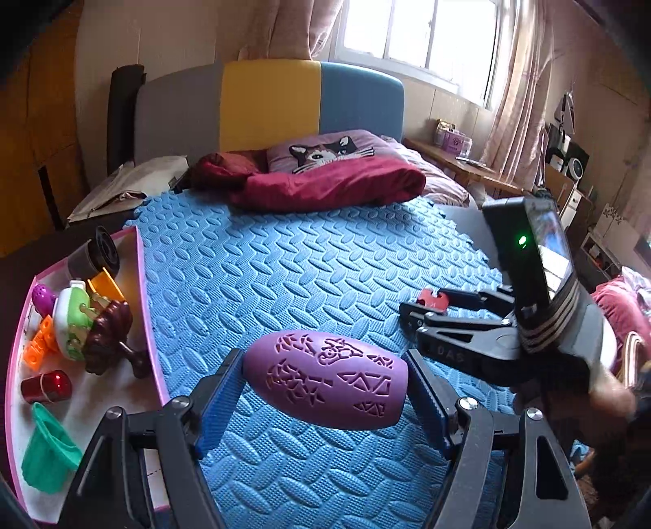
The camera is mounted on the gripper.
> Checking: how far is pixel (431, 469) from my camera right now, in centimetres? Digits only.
12.8
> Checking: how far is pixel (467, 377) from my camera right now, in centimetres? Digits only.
18.7
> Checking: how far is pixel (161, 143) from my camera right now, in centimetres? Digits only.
70.2
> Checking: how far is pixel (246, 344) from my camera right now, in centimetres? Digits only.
19.1
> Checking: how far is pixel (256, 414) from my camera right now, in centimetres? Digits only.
15.1
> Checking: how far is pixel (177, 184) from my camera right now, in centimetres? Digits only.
58.7
